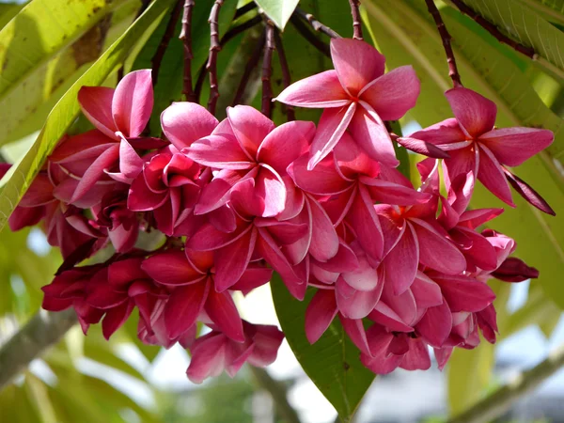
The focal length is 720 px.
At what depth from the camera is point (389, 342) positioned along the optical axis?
584mm

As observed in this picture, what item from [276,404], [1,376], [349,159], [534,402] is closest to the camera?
[349,159]

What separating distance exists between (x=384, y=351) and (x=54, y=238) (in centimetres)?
31

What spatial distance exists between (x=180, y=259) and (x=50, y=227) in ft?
0.56

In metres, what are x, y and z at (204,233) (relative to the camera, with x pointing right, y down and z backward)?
(-0.05, 0.01, -0.49)

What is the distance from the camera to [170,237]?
572 mm

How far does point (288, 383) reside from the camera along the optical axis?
5.10ft

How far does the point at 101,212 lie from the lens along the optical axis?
52cm

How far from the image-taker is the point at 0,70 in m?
0.70

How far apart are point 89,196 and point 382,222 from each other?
0.71ft

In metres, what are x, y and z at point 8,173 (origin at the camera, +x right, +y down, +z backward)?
(-0.21, -0.03, -0.55)

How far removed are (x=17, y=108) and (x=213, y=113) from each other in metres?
0.30

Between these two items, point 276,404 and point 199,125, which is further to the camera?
point 276,404

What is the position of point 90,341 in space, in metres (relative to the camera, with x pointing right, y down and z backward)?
(-0.51, 0.35, -1.93)

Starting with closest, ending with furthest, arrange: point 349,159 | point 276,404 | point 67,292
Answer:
point 349,159 < point 67,292 < point 276,404

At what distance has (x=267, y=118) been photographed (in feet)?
1.64

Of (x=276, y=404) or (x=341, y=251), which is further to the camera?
(x=276, y=404)

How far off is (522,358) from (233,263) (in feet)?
28.2

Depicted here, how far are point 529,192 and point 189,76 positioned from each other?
0.27 m

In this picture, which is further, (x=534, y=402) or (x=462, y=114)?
(x=534, y=402)

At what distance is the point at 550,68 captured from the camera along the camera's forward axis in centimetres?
69

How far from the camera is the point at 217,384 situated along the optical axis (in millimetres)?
15664

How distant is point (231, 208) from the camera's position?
1.57 feet
